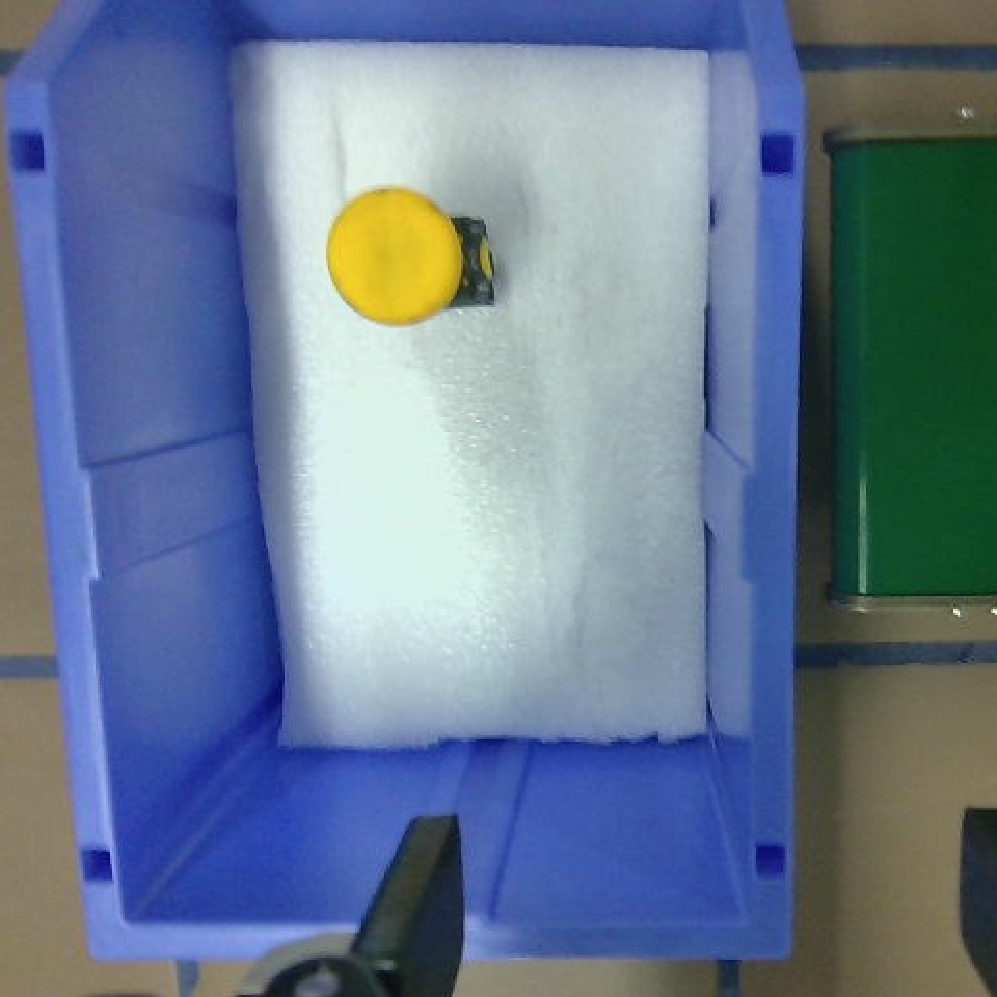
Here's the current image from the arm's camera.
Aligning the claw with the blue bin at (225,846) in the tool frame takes 14.5 cm left and 7.1 cm down.
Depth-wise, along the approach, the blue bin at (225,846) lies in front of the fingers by 14.3 cm.
